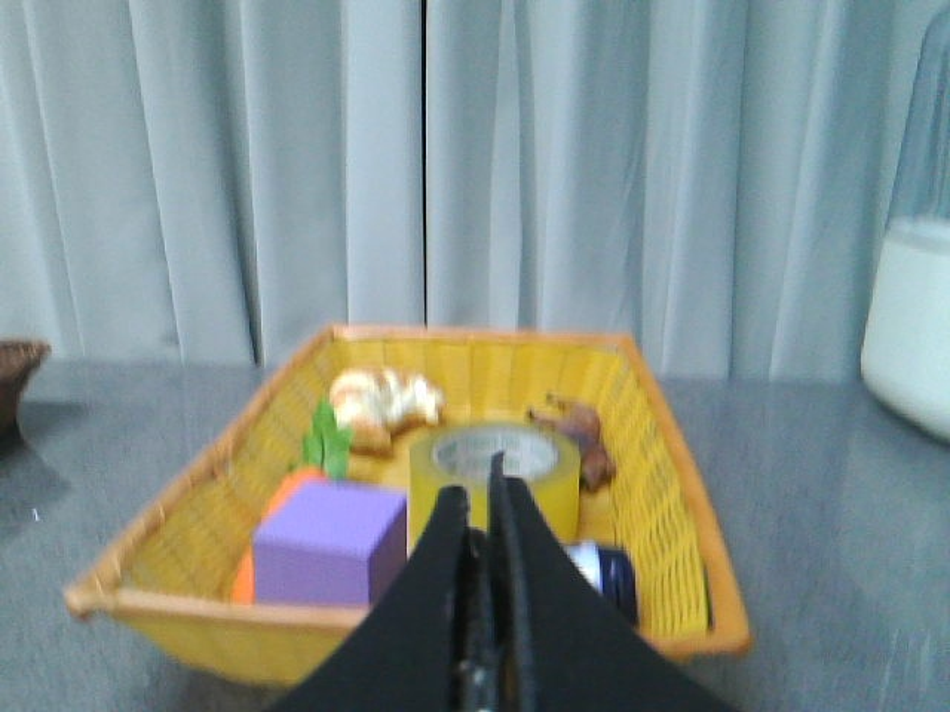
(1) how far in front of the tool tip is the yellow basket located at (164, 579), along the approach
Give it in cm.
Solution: 19.7cm
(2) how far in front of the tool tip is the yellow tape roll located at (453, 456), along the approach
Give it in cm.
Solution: 34.0cm
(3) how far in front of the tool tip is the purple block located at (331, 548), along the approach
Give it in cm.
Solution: 18.8cm
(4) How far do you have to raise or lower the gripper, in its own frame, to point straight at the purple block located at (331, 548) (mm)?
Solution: 141mm down
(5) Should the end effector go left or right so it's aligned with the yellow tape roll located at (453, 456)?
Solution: left
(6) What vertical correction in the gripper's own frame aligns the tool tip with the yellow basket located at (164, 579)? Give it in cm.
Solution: 16.6cm down
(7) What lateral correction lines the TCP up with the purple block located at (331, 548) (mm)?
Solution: 69mm to the left
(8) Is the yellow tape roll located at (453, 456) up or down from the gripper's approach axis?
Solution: down
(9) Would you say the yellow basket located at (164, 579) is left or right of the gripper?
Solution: left
